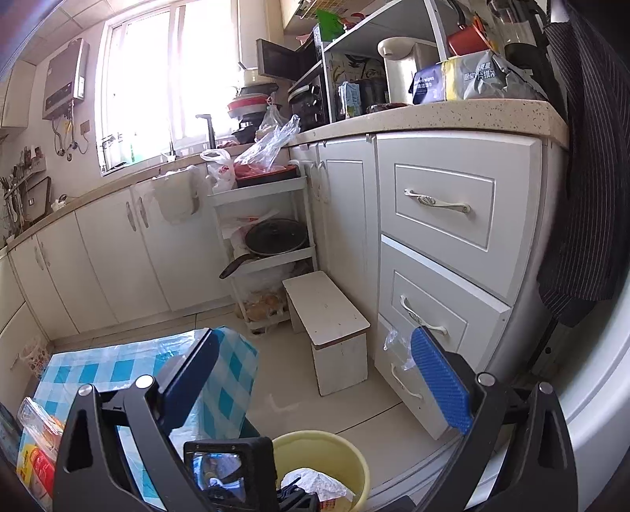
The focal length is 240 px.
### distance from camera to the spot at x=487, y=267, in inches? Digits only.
10.7

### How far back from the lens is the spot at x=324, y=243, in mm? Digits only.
881

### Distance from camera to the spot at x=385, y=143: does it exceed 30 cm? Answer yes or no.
Yes.

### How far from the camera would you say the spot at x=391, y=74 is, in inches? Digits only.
21.6

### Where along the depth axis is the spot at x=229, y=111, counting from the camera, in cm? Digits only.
105.5

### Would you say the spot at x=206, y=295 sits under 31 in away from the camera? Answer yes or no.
No.

